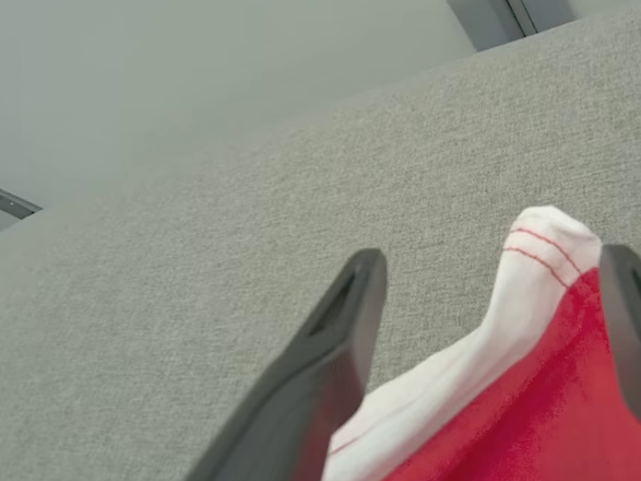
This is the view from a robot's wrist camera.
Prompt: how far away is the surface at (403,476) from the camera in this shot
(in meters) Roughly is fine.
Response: 0.15 meters

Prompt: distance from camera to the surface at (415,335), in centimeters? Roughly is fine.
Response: 19 centimeters

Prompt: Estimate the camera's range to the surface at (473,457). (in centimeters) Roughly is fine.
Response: 15 centimeters

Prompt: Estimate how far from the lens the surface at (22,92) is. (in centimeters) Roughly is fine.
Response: 87 centimeters

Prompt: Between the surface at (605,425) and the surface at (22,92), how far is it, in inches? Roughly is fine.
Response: 36 inches

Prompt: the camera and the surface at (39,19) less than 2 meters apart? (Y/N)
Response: Y

